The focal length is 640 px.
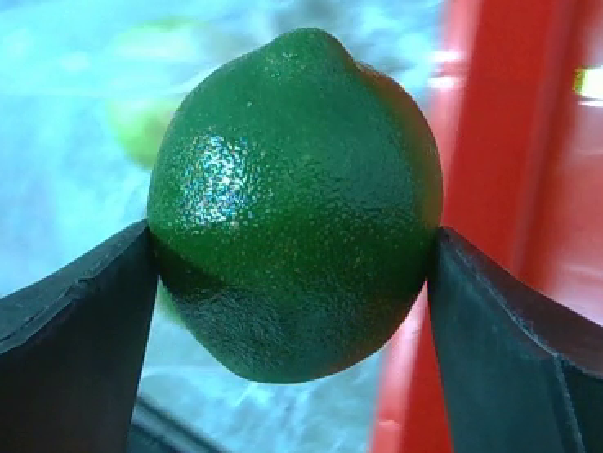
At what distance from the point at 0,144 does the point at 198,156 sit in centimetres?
59.6

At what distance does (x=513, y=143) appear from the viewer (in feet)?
0.913

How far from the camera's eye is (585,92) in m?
0.280

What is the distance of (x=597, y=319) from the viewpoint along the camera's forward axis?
28.5 centimetres

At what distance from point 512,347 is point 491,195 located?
0.658 ft

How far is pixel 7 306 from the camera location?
0.097 meters

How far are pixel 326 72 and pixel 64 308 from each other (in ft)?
0.204

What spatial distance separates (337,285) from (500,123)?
17.2cm

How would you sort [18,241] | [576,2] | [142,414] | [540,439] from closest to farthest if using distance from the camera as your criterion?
[540,439], [576,2], [142,414], [18,241]

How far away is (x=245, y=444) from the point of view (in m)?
0.438

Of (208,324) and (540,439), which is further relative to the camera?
(208,324)

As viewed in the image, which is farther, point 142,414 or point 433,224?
point 142,414

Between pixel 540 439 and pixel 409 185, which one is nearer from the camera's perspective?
pixel 540 439

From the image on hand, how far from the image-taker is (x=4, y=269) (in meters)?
0.648

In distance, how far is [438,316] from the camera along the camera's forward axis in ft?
0.446

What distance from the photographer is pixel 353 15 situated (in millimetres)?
364

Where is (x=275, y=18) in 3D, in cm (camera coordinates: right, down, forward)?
(-1.7, -13.3, 40.2)

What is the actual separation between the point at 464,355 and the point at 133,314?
2.55 inches

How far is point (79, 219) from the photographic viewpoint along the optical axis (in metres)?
0.556

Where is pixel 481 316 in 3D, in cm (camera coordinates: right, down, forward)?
(2.8, 1.4, 10.1)

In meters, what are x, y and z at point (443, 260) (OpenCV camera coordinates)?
(0.028, 0.007, 0.128)

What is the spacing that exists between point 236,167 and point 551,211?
21.6 centimetres

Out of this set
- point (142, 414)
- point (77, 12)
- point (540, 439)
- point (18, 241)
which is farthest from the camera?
point (18, 241)
